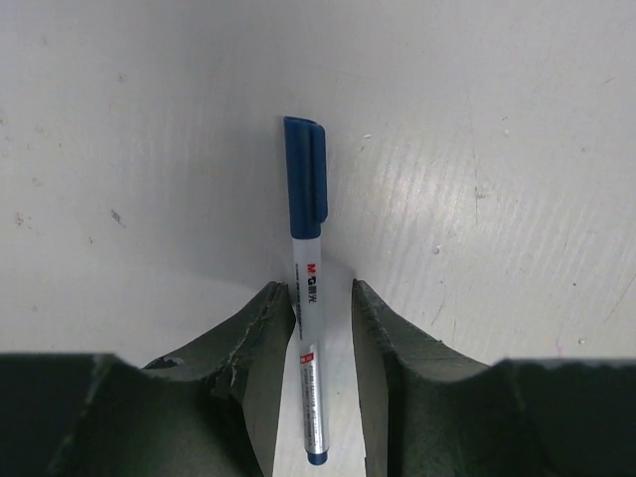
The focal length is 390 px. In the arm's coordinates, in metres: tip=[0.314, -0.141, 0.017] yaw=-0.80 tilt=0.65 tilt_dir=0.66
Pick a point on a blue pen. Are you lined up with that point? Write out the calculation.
Blue pen: at (306, 266)
Where the gripper would land if lowered straight down: (318, 289)
Gap right in the image ≈ -0.004 m
Gap up in the image ≈ 0.010 m
Image right, in the arm's axes = (cos(yaw), sin(yaw)) = (cos(-0.80), sin(-0.80)) = (0.697, -0.717)
Image up, in the arm's axes = (-sin(yaw), cos(yaw)) = (0.717, 0.697)
Move = gap right × image right + gap up × image up = -0.004 × (0.697, -0.717) + 0.010 × (0.717, 0.697) = (0.004, 0.010) m
Target = tip + move = (0.314, -0.141) + (0.004, 0.010) = (0.318, -0.131) m
Length of the move = √(0.004² + 0.010²) = 0.011 m
Lined up (within 0.02 m)? 0.011 < 0.02, so yes
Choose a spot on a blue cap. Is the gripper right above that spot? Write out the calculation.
Blue cap: at (305, 179)
Where the gripper would land if lowered straight down: (318, 289)
Gap right in the image ≈ -0.006 m
Gap up in the image ≈ 0.042 m
Image right, in the arm's axes = (cos(yaw), sin(yaw)) = (cos(-0.80), sin(-0.80)) = (0.697, -0.717)
Image up, in the arm's axes = (-sin(yaw), cos(yaw)) = (0.717, 0.697)
Move = gap right × image right + gap up × image up = -0.006 × (0.697, -0.717) + 0.042 × (0.717, 0.697) = (0.026, 0.034) m
Target = tip + move = (0.314, -0.141) + (0.026, 0.034) = (0.340, -0.107) m
Length of the move = √(0.026² + 0.034²) = 0.043 m
Lined up (within 0.02 m)? 0.043 ≥ 0.02, so no
